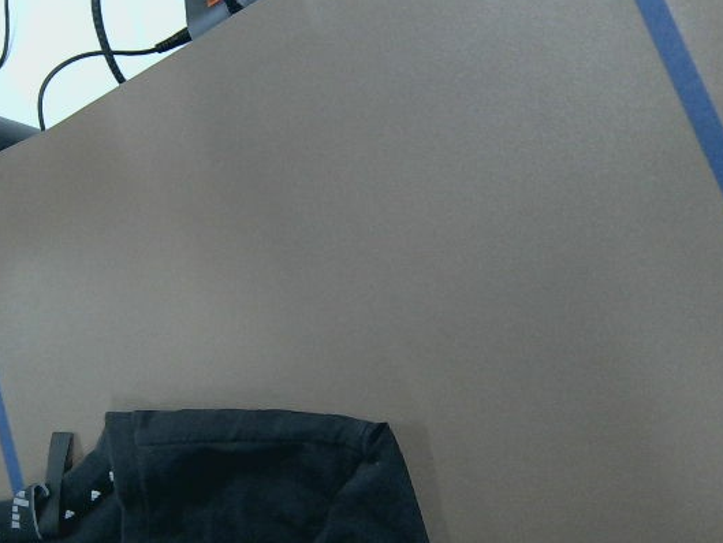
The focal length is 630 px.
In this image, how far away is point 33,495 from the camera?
344 millimetres

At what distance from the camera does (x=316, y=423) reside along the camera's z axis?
0.966ft

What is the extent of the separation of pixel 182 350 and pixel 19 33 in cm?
36.7

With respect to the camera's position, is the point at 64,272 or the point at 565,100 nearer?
the point at 565,100

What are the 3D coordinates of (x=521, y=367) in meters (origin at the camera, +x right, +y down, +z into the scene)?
(0.069, 0.041, 0.274)

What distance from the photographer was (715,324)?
9.88 inches

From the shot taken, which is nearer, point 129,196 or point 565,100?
point 565,100

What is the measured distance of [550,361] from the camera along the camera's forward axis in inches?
10.65

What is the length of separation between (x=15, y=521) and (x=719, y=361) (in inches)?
14.45

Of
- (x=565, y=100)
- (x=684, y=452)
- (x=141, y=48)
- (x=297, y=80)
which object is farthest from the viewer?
(x=141, y=48)

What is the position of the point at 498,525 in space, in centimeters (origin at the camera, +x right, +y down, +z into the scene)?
(5.9, 11.0, 27.2)

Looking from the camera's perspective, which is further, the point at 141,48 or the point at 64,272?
the point at 141,48

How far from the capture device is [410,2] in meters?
0.303

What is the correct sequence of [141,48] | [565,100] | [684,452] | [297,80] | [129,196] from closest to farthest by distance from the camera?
[684,452]
[565,100]
[297,80]
[129,196]
[141,48]

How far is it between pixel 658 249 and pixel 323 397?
6.32 inches

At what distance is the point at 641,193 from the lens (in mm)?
263

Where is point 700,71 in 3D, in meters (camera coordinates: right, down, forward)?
(0.137, -0.080, 0.260)

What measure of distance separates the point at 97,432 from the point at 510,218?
0.814 feet

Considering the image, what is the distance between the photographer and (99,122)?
0.359m

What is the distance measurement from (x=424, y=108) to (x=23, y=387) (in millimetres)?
276

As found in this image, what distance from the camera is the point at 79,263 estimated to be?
35.5 cm

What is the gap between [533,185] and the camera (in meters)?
0.278

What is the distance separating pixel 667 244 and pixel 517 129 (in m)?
0.079
